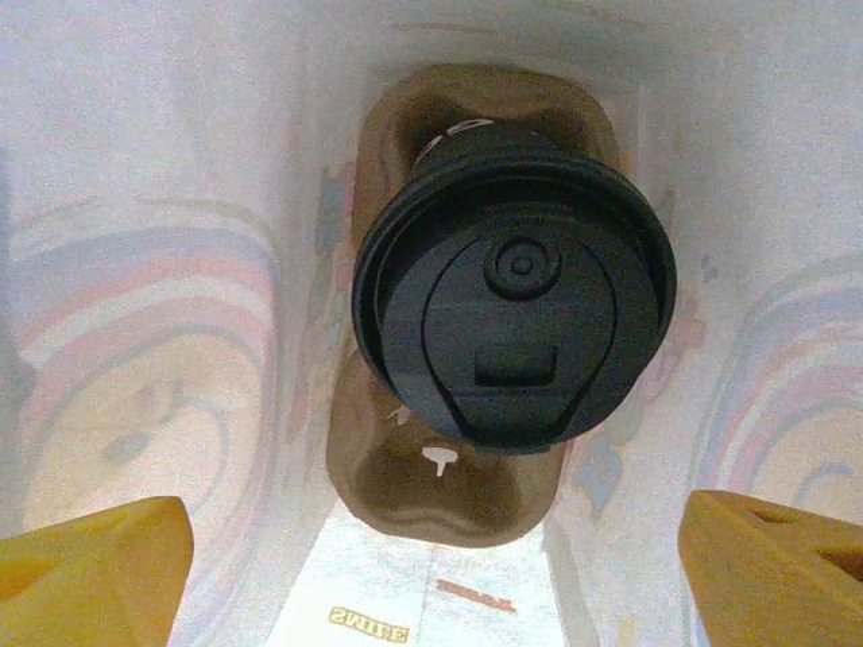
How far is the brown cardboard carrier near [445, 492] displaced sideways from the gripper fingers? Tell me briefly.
About 0.008 m right.

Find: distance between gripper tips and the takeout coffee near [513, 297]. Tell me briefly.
0.059 m away.

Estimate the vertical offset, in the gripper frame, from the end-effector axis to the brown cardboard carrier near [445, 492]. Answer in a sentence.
Shift 0.124 m down.

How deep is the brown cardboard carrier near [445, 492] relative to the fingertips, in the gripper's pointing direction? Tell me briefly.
0.137 m ahead.

